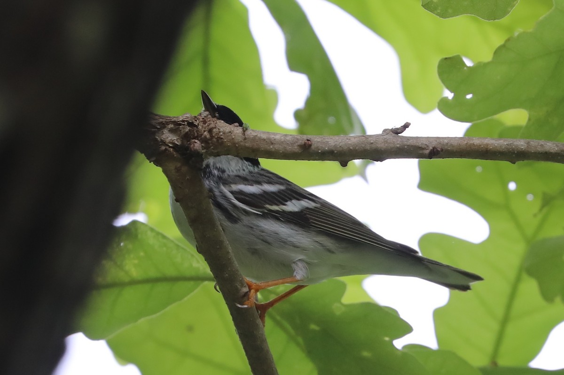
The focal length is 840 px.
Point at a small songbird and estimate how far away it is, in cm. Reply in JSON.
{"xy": [298, 230], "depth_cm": 28.5}
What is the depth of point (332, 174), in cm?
31.0
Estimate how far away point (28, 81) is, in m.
0.13
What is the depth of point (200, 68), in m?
0.28
